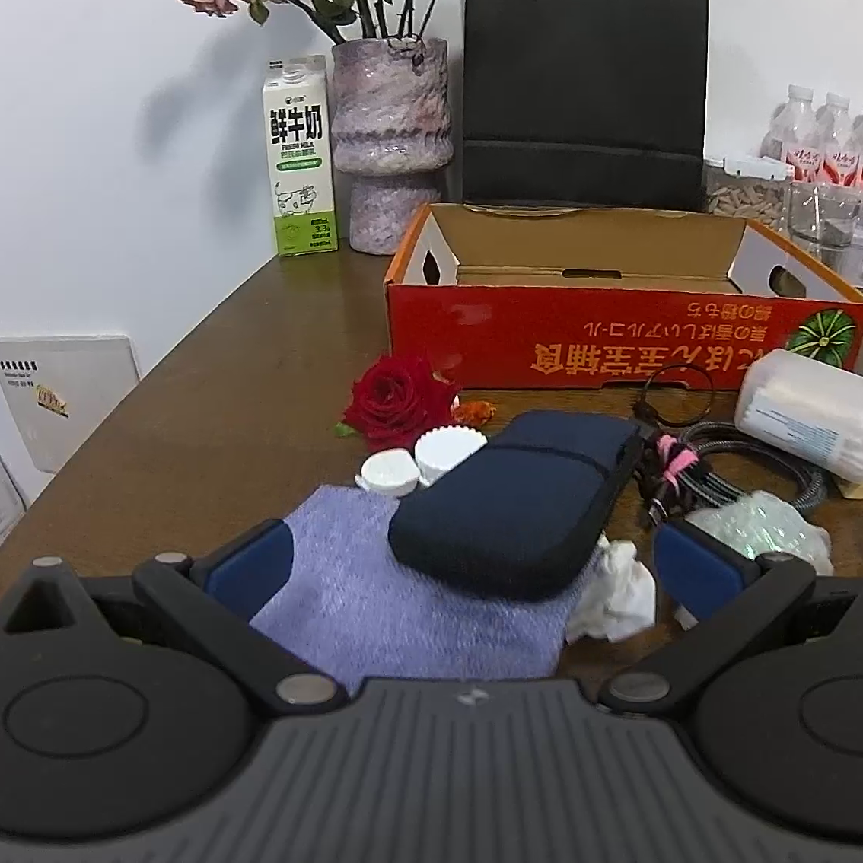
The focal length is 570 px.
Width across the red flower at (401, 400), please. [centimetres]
roughly 5.0 centimetres
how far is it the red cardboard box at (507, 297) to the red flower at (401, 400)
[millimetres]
roughly 86 millimetres
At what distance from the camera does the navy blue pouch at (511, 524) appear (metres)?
roughly 0.186 metres
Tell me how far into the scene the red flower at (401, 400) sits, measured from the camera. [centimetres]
roughly 29.0 centimetres
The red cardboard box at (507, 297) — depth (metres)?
roughly 0.322 metres
